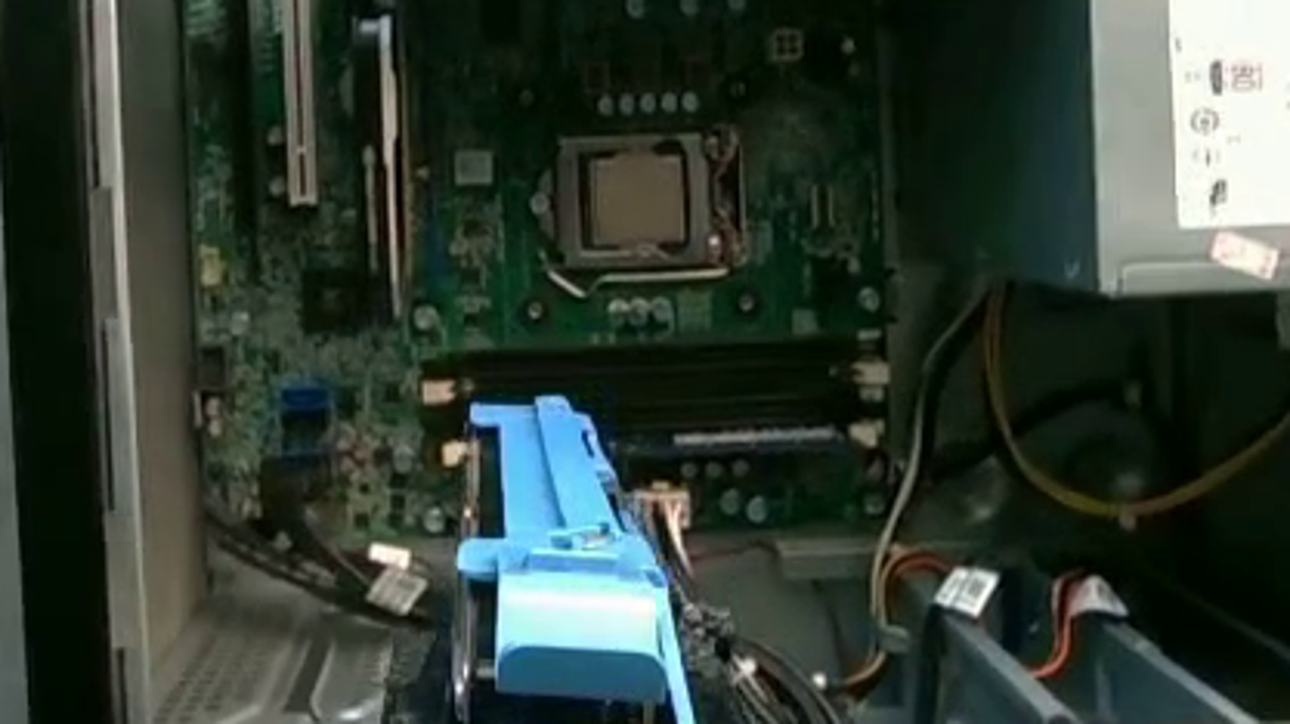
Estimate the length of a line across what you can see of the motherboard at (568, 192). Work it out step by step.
True span ≈ 24.4 cm
Edge pixels: (192, 204), (879, 183)
Span in the image = √((879 − 192)² + (204 − 183)²) = 687 px
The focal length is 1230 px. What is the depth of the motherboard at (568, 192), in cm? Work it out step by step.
Depth = focal length × true span / span in the image = 1230 × 24.4 / 687 = 43.7 cm
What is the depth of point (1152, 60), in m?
0.290
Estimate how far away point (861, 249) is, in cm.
43.4
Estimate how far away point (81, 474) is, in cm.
28.1
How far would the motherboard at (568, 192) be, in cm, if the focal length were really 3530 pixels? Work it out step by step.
Depth = focal length × true span / span in the image = 3530 × 24.4 / 687 = 125.4 cm
